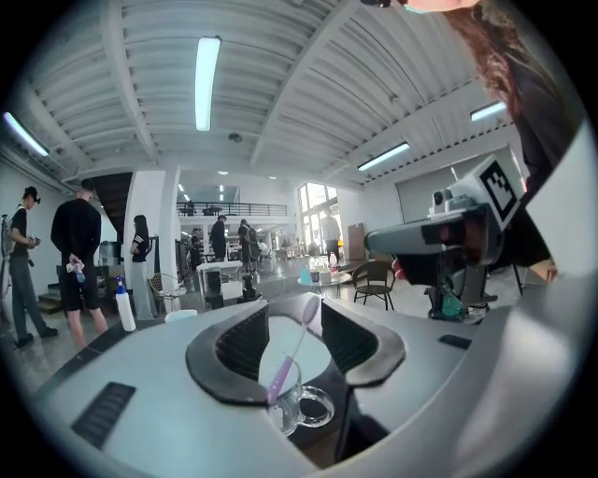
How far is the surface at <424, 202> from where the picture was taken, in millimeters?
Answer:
It's roughly 2936 mm from the lens.
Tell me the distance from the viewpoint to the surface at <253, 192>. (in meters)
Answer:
It's roughly 4.816 m from the lens.
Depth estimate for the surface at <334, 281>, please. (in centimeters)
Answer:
Roughly 105.7 cm.
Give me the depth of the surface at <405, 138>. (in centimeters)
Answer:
It's 203.6 cm away.
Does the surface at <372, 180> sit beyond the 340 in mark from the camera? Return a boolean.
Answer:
False
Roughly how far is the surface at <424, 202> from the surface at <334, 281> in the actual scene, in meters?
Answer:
roughly 3.868 m
